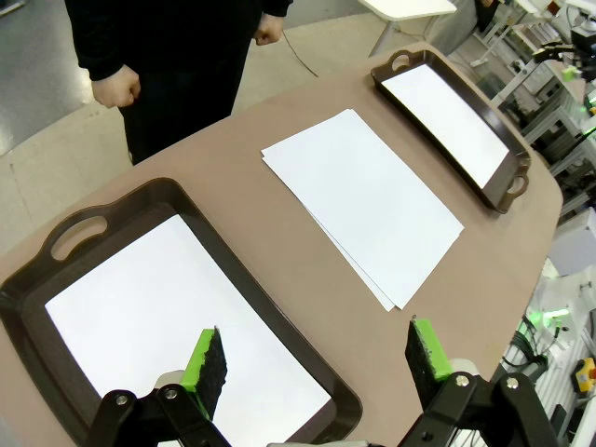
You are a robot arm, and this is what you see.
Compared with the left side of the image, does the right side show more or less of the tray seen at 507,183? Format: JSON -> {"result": "more"}
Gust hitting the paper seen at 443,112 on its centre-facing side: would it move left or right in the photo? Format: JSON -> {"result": "right"}
